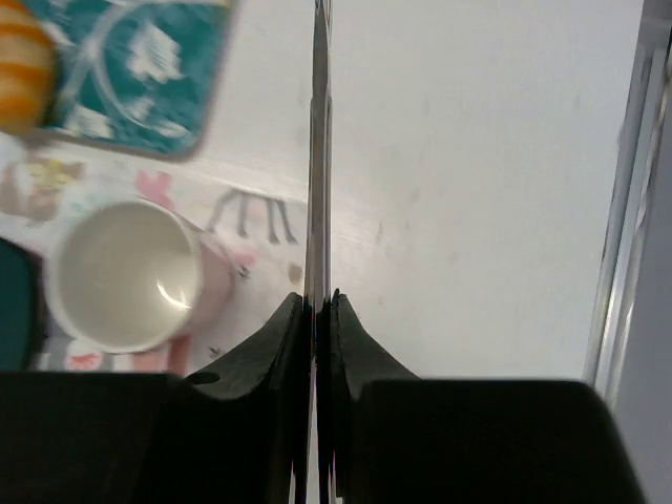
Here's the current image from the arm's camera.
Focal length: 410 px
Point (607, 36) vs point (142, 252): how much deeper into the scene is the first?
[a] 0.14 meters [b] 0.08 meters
a
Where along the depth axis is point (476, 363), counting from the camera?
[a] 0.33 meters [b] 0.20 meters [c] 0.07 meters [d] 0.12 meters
a
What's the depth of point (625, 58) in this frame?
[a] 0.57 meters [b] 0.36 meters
b
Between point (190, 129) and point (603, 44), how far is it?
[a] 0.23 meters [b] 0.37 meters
b
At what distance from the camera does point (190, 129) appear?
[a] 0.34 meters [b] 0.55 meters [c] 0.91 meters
a
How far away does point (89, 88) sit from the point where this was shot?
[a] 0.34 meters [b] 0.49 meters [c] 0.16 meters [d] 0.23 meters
a
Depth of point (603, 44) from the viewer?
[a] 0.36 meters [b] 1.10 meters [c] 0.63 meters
a
